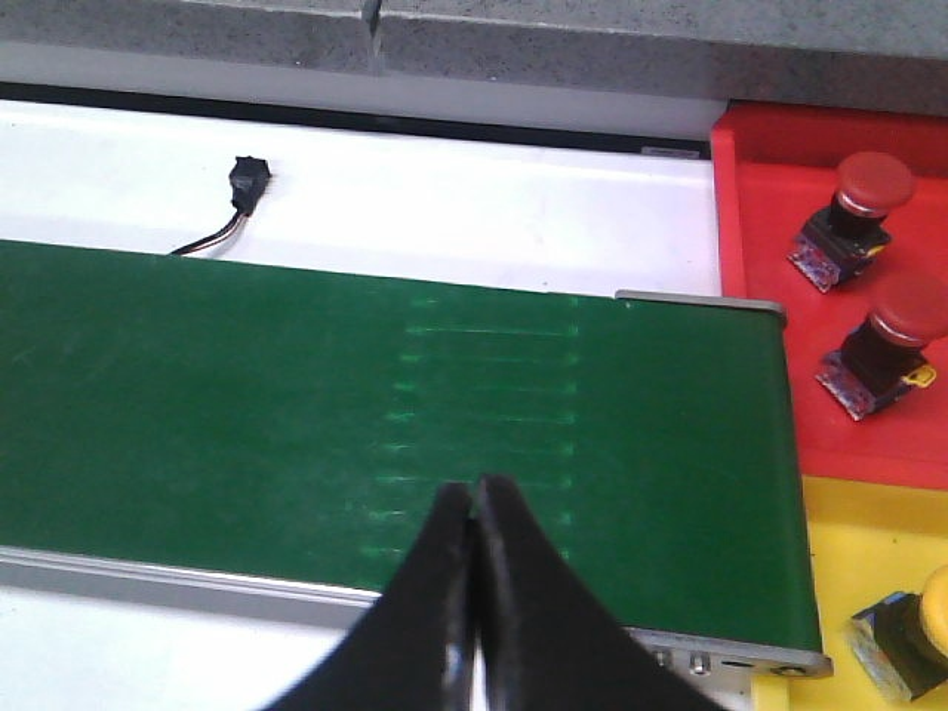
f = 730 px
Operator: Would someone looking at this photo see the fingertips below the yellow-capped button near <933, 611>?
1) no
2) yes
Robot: 1)
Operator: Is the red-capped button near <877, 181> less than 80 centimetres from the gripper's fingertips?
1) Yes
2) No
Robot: 1)
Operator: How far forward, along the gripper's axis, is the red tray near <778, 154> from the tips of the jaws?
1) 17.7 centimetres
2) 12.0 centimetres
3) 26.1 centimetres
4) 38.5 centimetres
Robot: 4)
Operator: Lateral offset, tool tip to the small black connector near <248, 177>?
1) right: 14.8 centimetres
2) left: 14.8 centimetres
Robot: 2)
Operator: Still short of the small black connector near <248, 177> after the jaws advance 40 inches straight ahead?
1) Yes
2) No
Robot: 2)
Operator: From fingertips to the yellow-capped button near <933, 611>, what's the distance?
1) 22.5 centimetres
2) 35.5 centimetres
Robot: 1)
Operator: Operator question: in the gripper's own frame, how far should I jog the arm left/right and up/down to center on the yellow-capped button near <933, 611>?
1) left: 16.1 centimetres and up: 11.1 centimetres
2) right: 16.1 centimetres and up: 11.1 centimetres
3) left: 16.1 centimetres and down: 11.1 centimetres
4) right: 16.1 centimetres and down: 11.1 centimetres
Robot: 4)
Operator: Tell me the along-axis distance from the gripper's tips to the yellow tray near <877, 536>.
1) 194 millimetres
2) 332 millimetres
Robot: 1)
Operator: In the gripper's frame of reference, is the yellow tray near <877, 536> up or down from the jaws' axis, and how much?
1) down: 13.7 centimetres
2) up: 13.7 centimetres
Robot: 1)
